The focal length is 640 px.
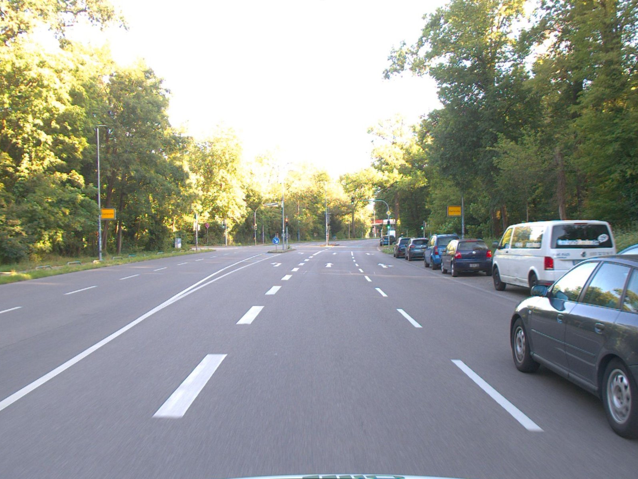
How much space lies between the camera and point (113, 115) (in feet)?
160

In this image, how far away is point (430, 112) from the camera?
4742 cm

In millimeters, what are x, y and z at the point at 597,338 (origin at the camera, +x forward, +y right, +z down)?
(5664, 2454, 827)

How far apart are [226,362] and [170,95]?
50181mm

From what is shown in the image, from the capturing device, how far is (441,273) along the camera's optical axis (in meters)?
27.9

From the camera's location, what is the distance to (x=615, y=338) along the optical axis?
5.18 meters

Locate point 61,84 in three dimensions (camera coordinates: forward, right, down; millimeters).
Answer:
(35872, -14350, -8229)

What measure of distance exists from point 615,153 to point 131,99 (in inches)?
1238

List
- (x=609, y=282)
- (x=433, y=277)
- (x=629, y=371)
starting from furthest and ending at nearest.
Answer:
(x=433, y=277), (x=609, y=282), (x=629, y=371)

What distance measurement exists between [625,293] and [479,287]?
15.3 m

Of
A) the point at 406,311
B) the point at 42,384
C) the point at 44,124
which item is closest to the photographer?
the point at 42,384

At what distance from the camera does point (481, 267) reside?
25854 mm

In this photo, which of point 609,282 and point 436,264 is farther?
point 436,264

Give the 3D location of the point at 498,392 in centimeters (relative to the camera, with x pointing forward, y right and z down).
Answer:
(655, 182, 148)

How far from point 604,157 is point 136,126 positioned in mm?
36004

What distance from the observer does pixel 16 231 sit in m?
32.1

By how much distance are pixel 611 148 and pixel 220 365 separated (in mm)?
23813

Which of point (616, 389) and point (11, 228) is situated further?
point (11, 228)

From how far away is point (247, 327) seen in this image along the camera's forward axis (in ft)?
36.6

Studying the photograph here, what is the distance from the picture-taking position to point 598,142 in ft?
99.2

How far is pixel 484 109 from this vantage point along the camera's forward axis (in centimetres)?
3910

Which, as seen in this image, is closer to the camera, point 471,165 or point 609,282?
point 609,282

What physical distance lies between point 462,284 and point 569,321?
608 inches
